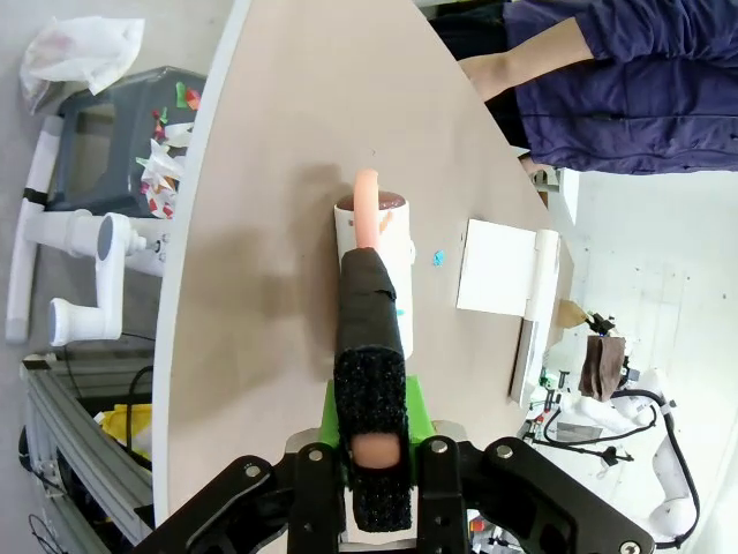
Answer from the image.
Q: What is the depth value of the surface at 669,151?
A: Approx. 0.595 m
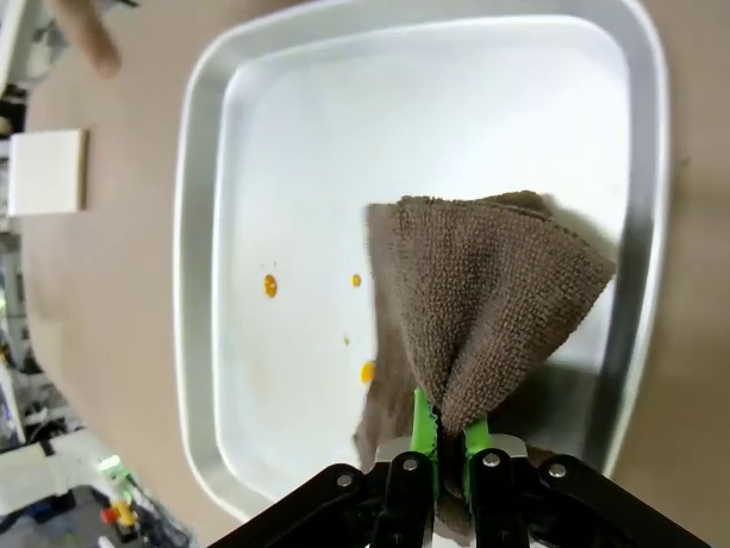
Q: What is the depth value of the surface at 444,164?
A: Approx. 0.204 m
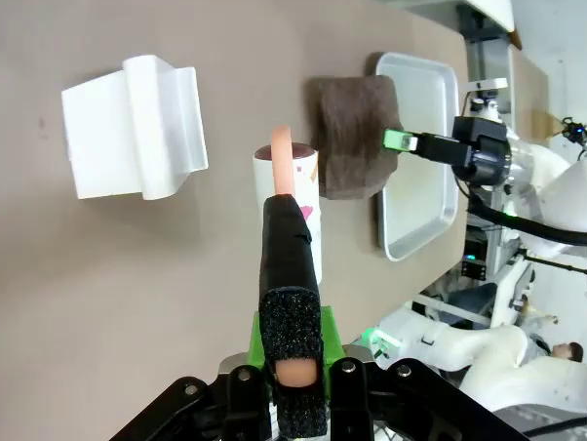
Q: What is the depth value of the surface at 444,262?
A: Approx. 0.847 m
